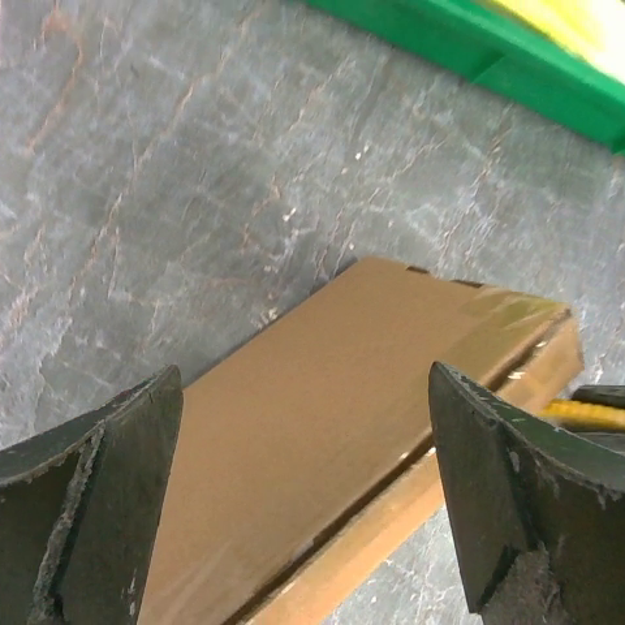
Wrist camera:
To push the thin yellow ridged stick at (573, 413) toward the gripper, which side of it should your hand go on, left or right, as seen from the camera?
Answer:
right
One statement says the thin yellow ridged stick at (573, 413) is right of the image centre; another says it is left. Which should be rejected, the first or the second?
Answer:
the second
